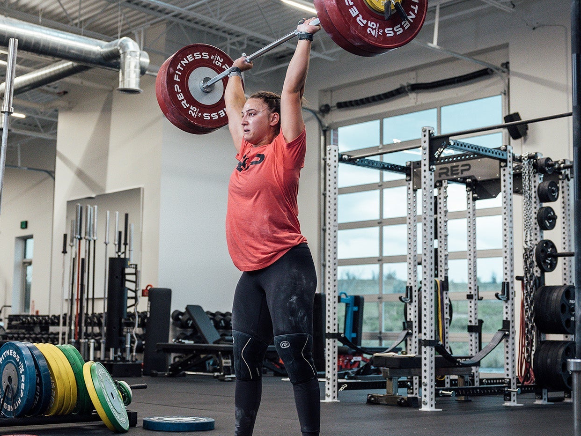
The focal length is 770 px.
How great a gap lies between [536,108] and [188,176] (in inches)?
180

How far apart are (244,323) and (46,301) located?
10.8 metres

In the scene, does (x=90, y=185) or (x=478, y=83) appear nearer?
(x=478, y=83)

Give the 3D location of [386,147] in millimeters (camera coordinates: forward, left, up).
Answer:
(10342, -1280, 942)

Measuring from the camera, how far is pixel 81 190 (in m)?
11.8

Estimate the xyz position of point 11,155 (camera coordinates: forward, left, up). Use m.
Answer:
(15.71, 5.76, 1.30)

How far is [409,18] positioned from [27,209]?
1312 cm

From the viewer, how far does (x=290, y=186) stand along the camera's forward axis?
7.84ft

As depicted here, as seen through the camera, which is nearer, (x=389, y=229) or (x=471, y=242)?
(x=471, y=242)

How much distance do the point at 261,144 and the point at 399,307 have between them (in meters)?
7.98

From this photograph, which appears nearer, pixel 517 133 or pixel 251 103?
pixel 251 103

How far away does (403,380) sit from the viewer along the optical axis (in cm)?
757

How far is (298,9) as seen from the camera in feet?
29.7

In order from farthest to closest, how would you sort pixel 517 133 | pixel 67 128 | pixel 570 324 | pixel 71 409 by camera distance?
1. pixel 67 128
2. pixel 517 133
3. pixel 570 324
4. pixel 71 409

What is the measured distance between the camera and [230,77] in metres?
2.78

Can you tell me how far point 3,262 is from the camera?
14.7 meters

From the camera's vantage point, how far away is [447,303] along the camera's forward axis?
20.0ft

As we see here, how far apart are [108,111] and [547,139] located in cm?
629

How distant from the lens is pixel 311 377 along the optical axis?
2.29 m

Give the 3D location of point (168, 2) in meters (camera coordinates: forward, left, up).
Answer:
(9.65, 1.54, 2.72)

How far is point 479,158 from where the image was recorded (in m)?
6.36

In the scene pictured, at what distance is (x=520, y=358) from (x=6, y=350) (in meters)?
4.57

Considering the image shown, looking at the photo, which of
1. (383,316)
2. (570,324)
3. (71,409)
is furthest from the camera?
(383,316)
